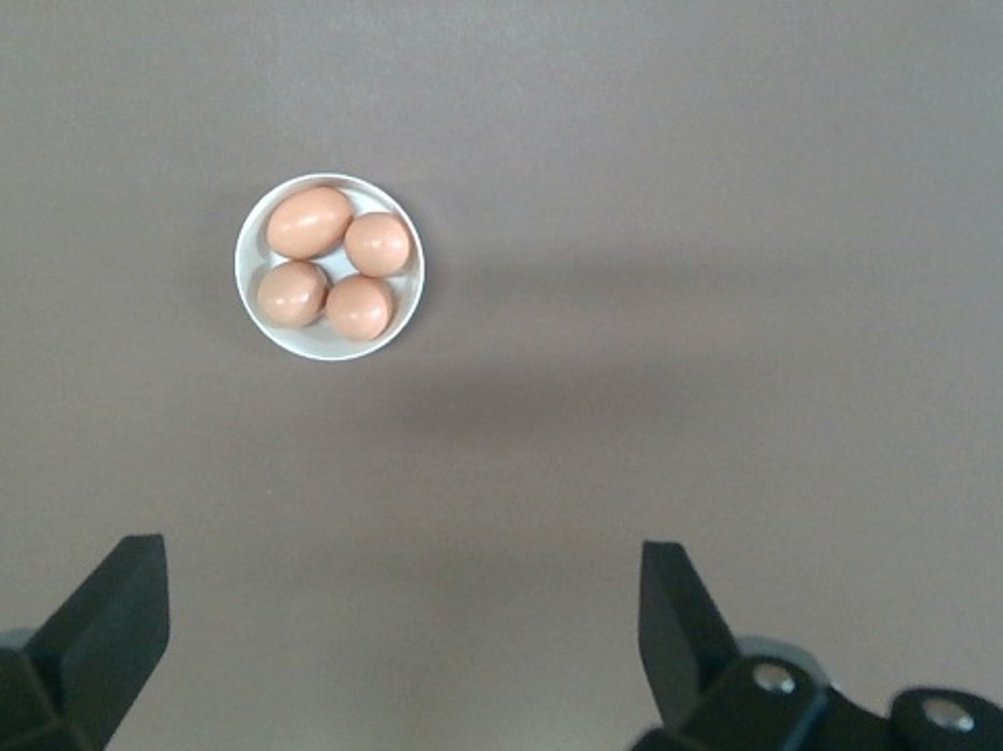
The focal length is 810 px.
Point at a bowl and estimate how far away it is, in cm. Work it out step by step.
Location: (254, 256)
Edge pixels: (236, 267), (423, 267)
Apparent size = 423 - 236 = 187 px
Physical size ≈ 12.1 cm
Depth = focal length * physical size / apparent size = 810 * 12.1 / 187 = 52.4 cm
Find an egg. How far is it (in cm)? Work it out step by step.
Location: (309, 221)
Edge pixels: (269, 244), (351, 203)
Apparent size = sqrt((351 - 269)^2 + (244 - 203)^2) = 92 px
Physical size ≈ 5.8 cm
Depth = focal length * physical size / apparent size = 810 * 5.8 / 92 = 51.1 cm
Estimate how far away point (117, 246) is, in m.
0.553
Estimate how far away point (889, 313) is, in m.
0.550
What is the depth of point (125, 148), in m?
0.542
